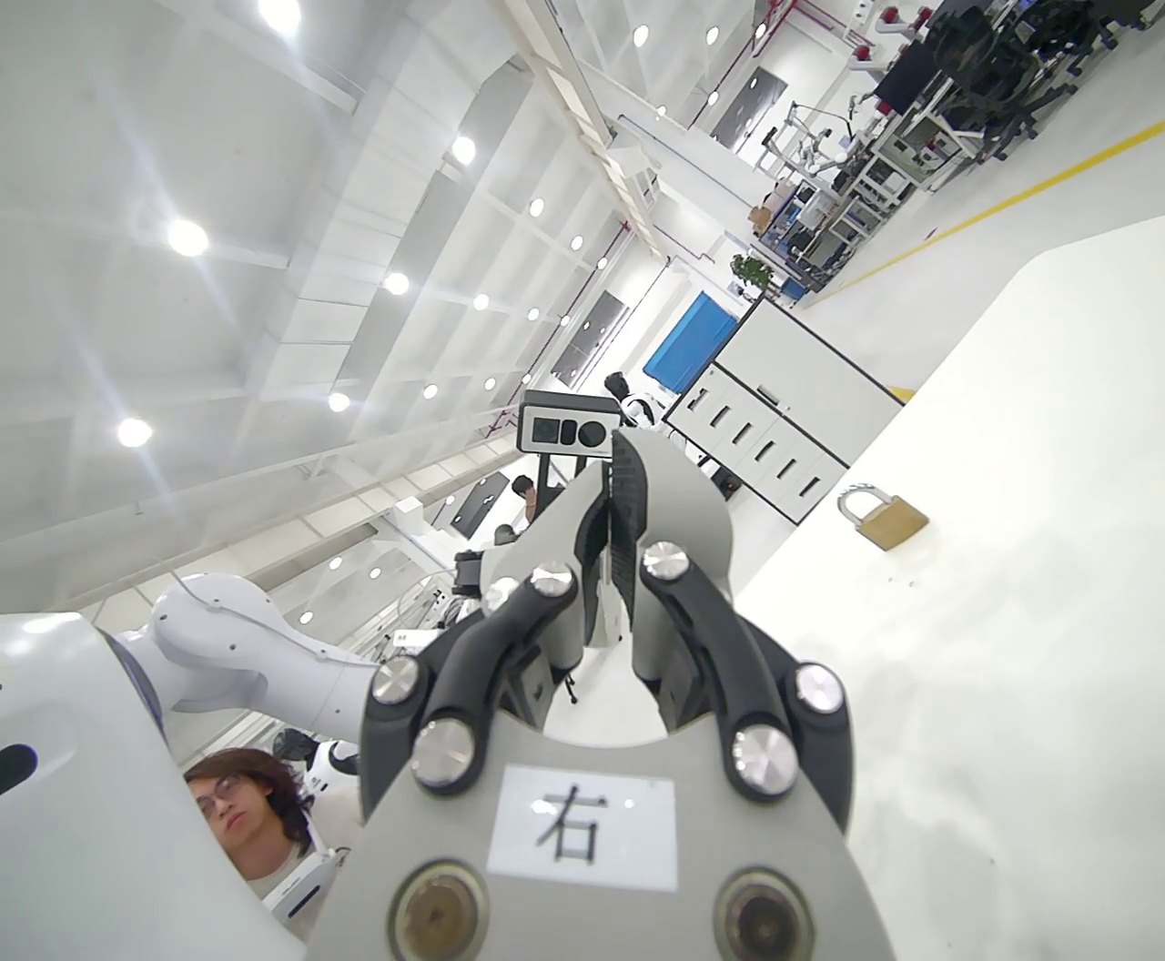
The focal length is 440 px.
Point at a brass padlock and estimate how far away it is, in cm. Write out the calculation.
Position in the image: (892, 521)
Edges: (863, 536), (892, 496)
Span in the image = sqrt((892 - 863)**2 + (536 - 496)**2) = 49 px
Actual span ~ 4.0 cm
Distance = focal length * actual span / span in the image = 440 * 4.0 / 49 = 35.9 cm
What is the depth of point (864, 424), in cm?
232.3
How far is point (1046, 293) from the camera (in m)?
0.372
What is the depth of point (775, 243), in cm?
487.2
